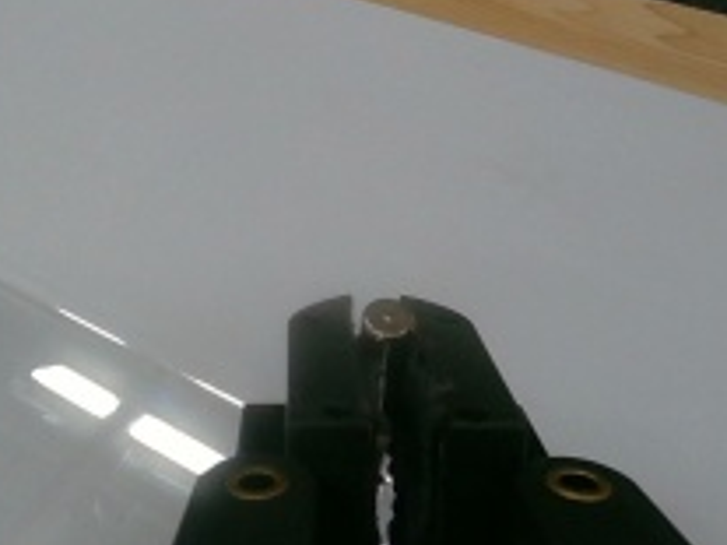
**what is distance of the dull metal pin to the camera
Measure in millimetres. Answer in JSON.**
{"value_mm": 101}

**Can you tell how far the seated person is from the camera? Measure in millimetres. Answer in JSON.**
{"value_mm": null}

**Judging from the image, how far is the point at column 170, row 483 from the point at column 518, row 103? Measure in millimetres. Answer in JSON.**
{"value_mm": 152}

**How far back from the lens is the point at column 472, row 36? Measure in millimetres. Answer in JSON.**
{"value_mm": 259}

